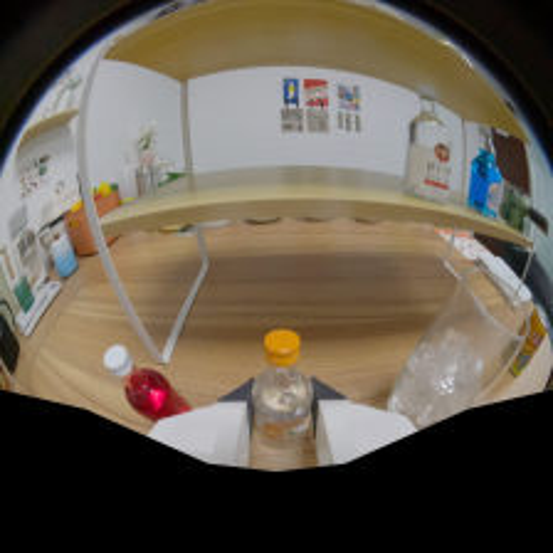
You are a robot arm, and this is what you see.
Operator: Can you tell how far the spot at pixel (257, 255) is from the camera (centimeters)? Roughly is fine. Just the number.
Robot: 39
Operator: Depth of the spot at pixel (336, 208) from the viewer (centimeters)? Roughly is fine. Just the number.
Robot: 10
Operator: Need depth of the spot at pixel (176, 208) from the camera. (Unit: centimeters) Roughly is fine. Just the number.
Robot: 10
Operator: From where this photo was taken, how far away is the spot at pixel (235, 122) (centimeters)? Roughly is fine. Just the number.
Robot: 145
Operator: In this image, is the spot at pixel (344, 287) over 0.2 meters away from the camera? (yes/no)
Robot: yes
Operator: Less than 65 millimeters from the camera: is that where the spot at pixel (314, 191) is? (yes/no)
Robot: no
